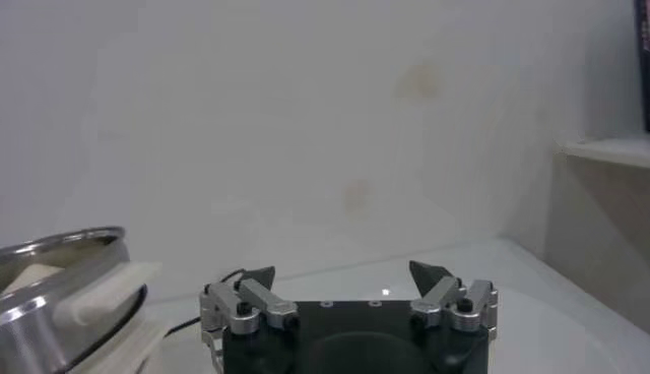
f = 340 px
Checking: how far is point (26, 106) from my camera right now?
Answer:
608 mm
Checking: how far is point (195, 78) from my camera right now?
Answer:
581 mm
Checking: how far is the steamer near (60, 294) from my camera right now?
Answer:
263 mm
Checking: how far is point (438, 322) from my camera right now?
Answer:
147 mm
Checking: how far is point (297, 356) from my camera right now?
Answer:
129 mm
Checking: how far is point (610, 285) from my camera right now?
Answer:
691 mm
